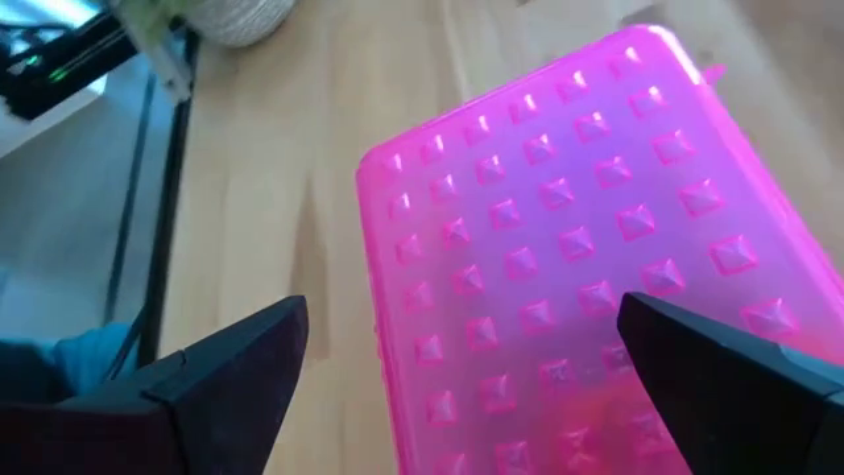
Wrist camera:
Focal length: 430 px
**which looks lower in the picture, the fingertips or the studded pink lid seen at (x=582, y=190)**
The fingertips.

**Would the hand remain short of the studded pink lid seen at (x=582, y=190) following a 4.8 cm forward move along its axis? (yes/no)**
No.

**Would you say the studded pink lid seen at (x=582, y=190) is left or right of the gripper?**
Right.

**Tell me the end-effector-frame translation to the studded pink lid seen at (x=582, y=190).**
Right 3.7 cm, up 2.3 cm, forward 3.5 cm.

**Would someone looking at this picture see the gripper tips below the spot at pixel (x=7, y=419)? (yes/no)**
No.

